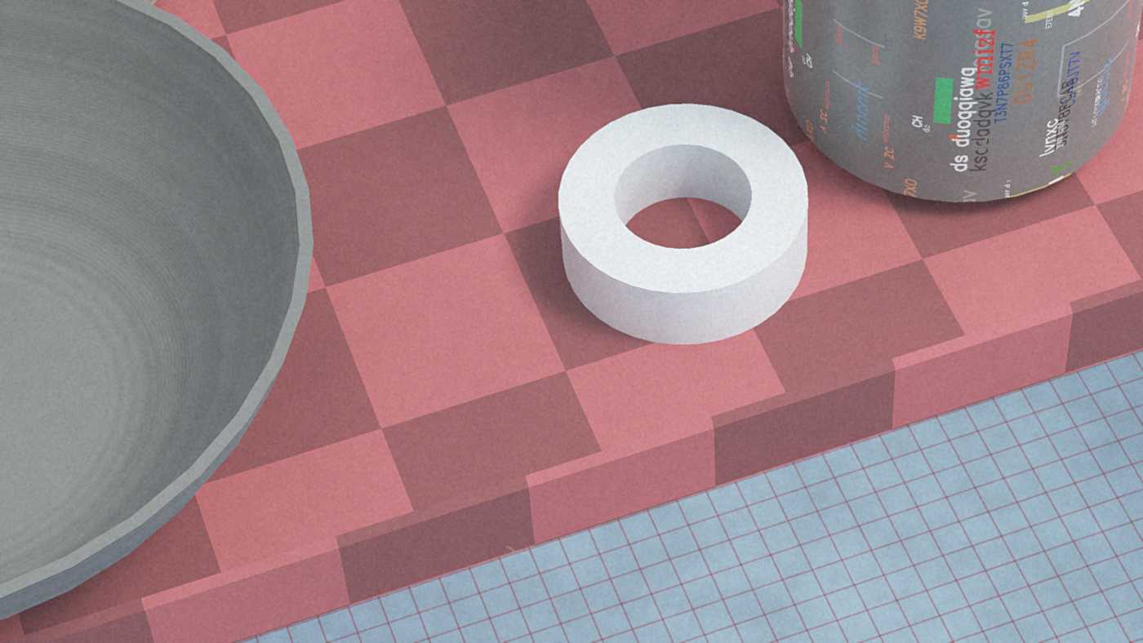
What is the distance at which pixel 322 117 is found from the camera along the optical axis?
2.404 feet

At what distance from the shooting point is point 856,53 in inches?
26.47

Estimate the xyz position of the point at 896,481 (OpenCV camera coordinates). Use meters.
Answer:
(0.198, 0.097, 1.807)

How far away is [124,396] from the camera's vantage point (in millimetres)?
676

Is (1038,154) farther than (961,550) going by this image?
No

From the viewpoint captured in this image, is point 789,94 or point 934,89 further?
point 789,94

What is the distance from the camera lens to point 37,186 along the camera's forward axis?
0.704m

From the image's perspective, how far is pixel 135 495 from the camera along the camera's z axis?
2.130 ft

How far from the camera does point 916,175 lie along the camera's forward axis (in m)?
0.693

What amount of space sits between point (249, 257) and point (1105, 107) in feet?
0.663

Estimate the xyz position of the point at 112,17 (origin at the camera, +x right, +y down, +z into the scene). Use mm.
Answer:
(-106, -70, 687)

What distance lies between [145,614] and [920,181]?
8.07 inches

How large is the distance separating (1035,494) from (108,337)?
1.179m

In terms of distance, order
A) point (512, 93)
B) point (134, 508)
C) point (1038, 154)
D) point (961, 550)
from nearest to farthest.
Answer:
point (134, 508), point (1038, 154), point (512, 93), point (961, 550)

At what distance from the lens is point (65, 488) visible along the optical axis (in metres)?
0.662

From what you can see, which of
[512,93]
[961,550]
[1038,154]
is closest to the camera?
[1038,154]

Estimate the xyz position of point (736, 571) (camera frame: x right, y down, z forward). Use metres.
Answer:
(0.099, 0.150, 1.772)

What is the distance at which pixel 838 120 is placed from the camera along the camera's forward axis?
2.279 feet

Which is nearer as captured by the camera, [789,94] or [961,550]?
[789,94]

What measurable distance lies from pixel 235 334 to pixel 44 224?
71mm

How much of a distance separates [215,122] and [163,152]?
0.019 meters

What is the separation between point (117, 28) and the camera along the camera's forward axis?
687mm

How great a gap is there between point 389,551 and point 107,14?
0.142m
